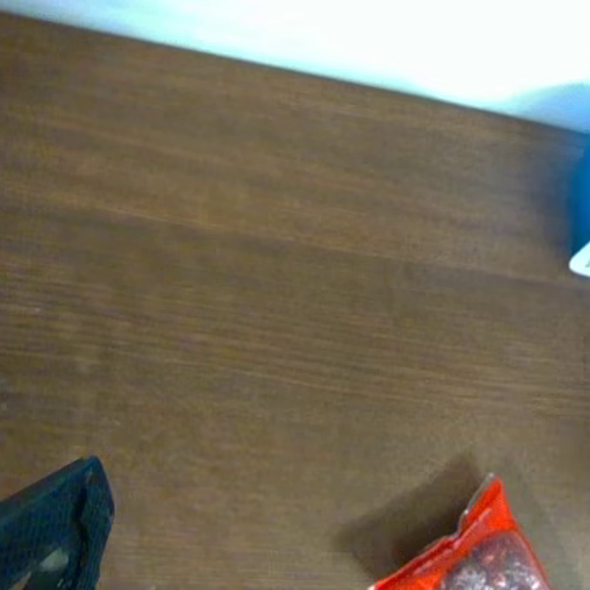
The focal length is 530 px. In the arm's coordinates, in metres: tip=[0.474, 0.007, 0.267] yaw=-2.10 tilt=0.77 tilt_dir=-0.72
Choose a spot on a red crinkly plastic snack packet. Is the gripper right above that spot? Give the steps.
Red crinkly plastic snack packet: pixel (477, 559)
Where the gripper would land: (294, 466)
Offset right in the image ≈ 0.115 m
Offset up in the image ≈ -0.054 m
Image right, in the arm's axes = (cos(yaw), sin(yaw)) = (cos(-2.10), sin(-2.10)) = (-0.505, -0.863)
Image up, in the arm's axes = (-sin(yaw), cos(yaw)) = (0.863, -0.505)
Move = offset right × image right + offset up × image up = 0.115 × (-0.505, -0.863) + (-0.054) × (0.863, -0.505) = (-0.105, -0.072) m
New position = tip + move = (0.474, 0.007) + (-0.105, -0.072) = (0.369, -0.065) m
Length of the move = √((-0.105)² + (-0.072)²) = 0.127 m
Lined up (within 0.02 m)? 0.127 ≥ 0.02, so no
